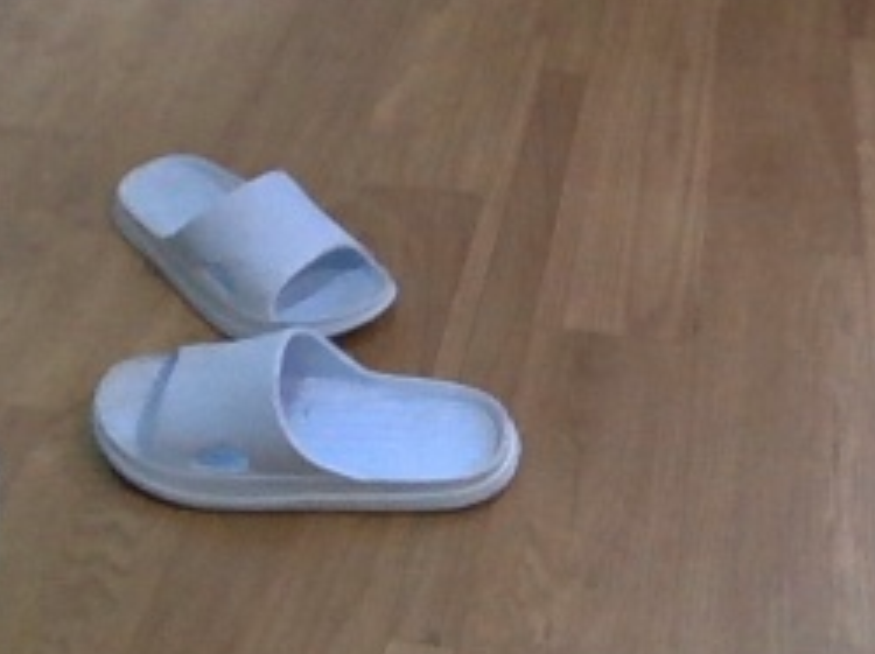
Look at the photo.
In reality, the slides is 107 millimeters wide.
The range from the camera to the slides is 879 millimeters.
